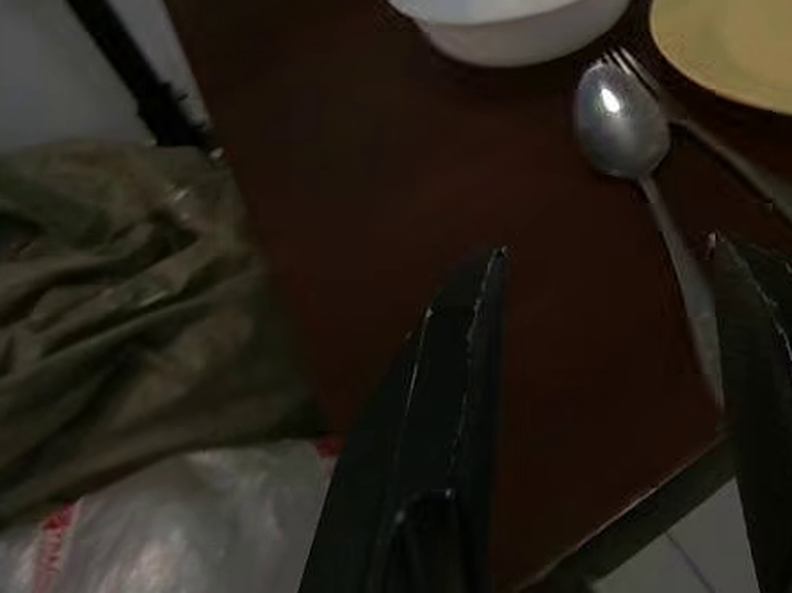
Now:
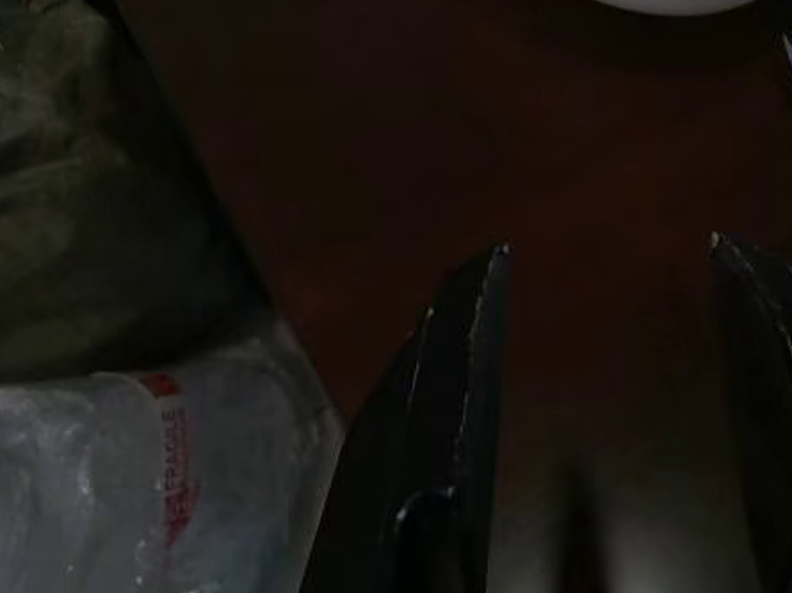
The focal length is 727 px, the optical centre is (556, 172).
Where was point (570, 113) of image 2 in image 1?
[443, 137]
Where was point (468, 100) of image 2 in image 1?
[385, 142]
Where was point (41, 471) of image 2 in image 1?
[239, 504]
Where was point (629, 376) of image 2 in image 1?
[436, 272]
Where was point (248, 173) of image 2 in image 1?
[256, 203]
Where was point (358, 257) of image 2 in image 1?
[304, 235]
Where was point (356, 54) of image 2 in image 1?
[327, 129]
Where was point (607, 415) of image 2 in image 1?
[418, 293]
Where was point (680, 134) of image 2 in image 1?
[510, 136]
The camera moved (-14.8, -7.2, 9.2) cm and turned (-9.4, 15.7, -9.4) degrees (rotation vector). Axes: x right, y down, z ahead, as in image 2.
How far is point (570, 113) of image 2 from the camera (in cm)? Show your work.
Match in image 1: (443, 137)
Lens distortion: small
Without the rotation = (443, 137) rotated by (9.4, -15.7, 9.4) degrees = (238, -31)
Shift in x = 238 - 570 = -332 px
Pixels from centre = 238 - 556 = -318 px
Depth = (focal length · move right - pixels from centre · move ahead) / shift = (727 · (-14.8) - (-318) · 9.2) / (-332) = (-10759.6 - (-2925.6)) / (-332) = -7834 / (-332) = 23.6 cm
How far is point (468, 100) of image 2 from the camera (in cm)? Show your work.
Match in image 1: (385, 142)
Lens distortion: small
Without the rotation = (385, 142) rotated by (9.4, -15.7, 9.4) degrees = (166, -40)
Shift in x = 166 - 468 = -302 px
Pixels from centre = 166 - 556 = -390 px
Depth = (focal length · move right - pixels from centre · move ahead) / shift = (727 · (-14.8) - (-390) · 9.2) / (-302) = (-10759.6 - (-3588)) / (-302) = -7171.6 / (-302) = 23.7 cm
